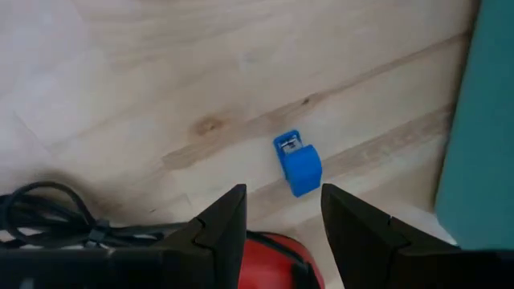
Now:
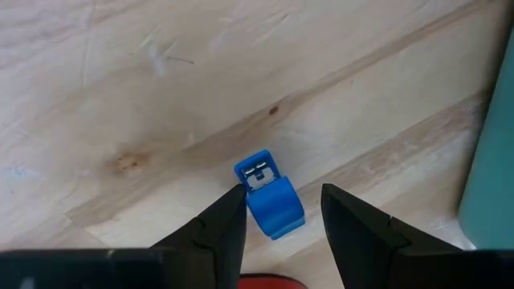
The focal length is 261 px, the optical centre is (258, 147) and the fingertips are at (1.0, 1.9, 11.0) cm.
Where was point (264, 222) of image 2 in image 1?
[292, 180]
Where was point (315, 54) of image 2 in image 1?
[337, 66]
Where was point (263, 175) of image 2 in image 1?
[295, 145]
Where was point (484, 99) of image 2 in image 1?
[451, 111]
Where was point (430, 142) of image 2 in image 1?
[412, 140]
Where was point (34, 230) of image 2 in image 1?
[139, 168]
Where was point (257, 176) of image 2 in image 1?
[290, 146]
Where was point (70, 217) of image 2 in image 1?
[163, 161]
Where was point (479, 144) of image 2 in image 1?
[448, 144]
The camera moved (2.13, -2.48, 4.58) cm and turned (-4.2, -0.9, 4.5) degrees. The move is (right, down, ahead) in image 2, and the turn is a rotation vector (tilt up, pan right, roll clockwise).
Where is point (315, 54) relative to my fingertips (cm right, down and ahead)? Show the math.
Match in image 1: (337, 66)
Lens distortion: small
With the camera's turn undone = (337, 66) rotated by (4.2, 0.9, -4.5) degrees = (336, 38)
Parallax in x = 336 - 315 = 21 px
Pixels from centre = 336 - 258 = 78 px
Depth = (focal length · move right - pixels from centre · move ahead) / parallax = (261 · 2.13 - 78 · 4.58) / 21 = (555.93 - 357.24) / 21 = 198.69 / 21 = 9.5 cm
Right of the camera = (x - centre x) · depth / focal length = (315 - 258) · 9.5 / 261 = 2.1 cm
Down from the camera = (y - centre y) · depth / focal length = (54 - 147) · 9.5 / 261 = -3.4 cm
Offset = (right, down, depth) - fingertips = (2.1, -3.4, 9.5) - (1.0, 1.9, 11.0) = (1.1, -5.3, -1.5) cm
Between the fingers? no
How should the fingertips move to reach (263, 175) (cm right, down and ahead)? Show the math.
Match in image 1: (295, 145)
Lens distortion: small
With the camera's turn undone = (295, 145) rotated by (4.2, 0.9, -4.5) degrees = (298, 123)
Parallax in y = 123 - 175 = -52 px
Pixels from centre = 123 - 147 = -24 px
Depth = (focal length · move down - pixels from centre · move ahead) / parallax = (261 · (-2.48) - (-24) · 4.58) / (-52) = (-647.28 - (-109.92)) / (-52) = -537.36 / (-52) = 10.3 cm
Right of the camera = (x - centre x) · depth / focal length = (263 - 258) · 10.3 / 261 = 0.2 cm
Down from the camera = (y - centre y) · depth / focal length = (175 - 147) · 10.3 / 261 = 1.1 cm
Offset = (right, down, depth) - fingertips = (0.2, 1.1, 10.3) - (1.0, 1.9, 11.0) = (-0.8, -0.8, -0.7) cm
Between the fingers? yes
